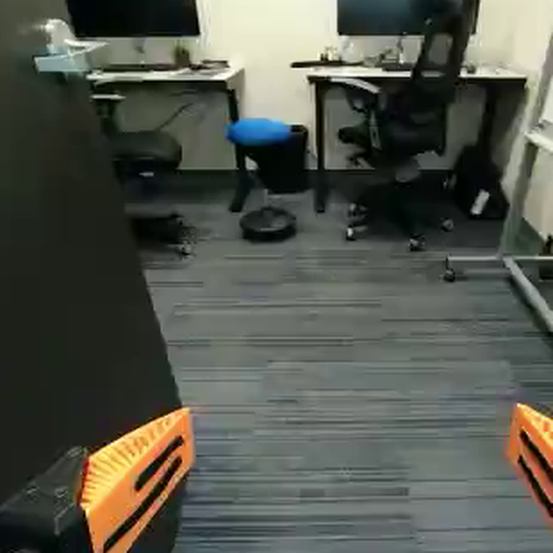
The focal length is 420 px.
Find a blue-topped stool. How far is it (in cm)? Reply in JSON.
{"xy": [282, 177], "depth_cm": 294.1}
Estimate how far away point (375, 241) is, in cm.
238.0
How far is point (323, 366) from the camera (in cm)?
152.8
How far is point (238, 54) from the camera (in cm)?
270.2
